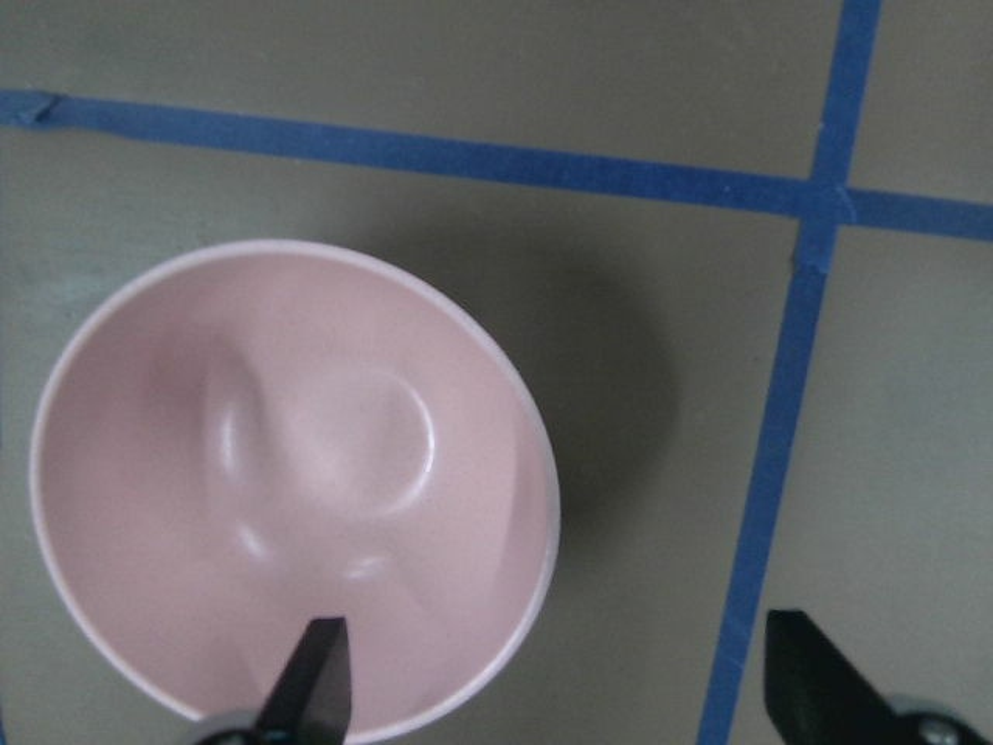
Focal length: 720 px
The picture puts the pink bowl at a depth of 21.3 cm.
